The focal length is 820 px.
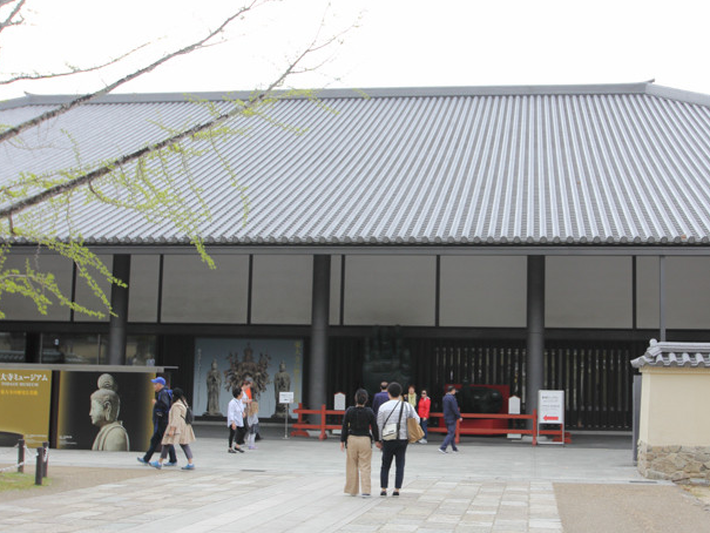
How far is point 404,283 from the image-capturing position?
2043 cm

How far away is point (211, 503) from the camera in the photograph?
979cm

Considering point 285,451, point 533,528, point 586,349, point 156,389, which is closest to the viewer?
point 533,528

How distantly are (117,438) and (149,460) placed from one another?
226cm

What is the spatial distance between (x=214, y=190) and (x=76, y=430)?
7825mm

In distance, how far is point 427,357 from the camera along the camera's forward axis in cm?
2049

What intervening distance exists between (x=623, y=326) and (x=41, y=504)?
1386cm

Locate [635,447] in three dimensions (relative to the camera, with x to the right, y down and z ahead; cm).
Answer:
(509, 330, 1444)

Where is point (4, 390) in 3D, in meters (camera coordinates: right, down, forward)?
(-6.49, 2.31, 15.96)

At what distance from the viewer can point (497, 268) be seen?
20031 mm

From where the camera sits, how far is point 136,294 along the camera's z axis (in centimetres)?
2177

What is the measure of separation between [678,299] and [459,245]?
5.89 meters

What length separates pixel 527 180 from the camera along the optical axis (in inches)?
807

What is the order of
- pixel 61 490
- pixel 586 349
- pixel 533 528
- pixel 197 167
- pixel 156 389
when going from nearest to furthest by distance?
pixel 533 528 < pixel 61 490 < pixel 156 389 < pixel 586 349 < pixel 197 167

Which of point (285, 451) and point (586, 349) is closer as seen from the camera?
point (285, 451)

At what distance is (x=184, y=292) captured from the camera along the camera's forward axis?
70.6ft

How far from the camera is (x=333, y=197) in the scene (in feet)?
66.2

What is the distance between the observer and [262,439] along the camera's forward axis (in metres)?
18.5

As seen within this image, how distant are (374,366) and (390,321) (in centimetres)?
119

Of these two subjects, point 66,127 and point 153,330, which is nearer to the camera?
point 153,330

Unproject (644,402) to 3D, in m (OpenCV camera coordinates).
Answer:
(4.70, 2.20, 12.88)

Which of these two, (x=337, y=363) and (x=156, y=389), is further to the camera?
(x=337, y=363)

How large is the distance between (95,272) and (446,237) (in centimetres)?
1008
